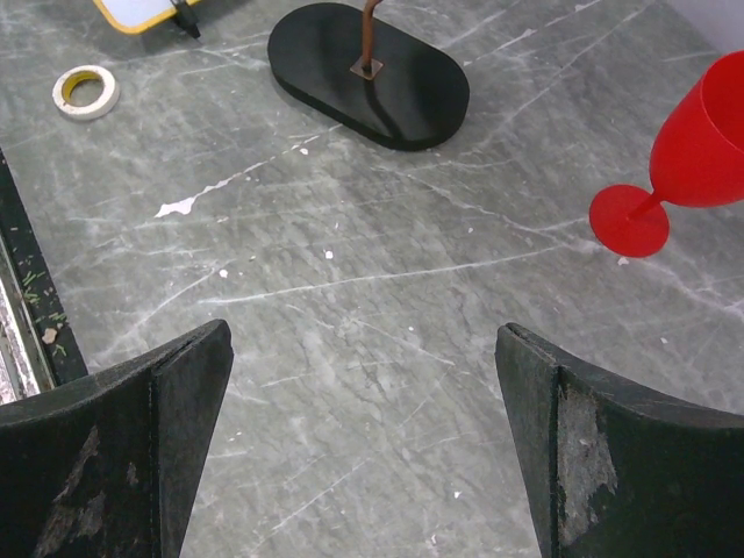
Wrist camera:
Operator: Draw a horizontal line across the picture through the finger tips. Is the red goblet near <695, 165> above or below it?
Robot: Above
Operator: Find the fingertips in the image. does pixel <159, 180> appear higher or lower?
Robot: Higher
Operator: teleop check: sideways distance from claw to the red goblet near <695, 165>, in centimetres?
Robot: Right: 20.4 centimetres
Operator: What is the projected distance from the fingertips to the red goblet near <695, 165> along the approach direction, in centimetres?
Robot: ~15.7 centimetres
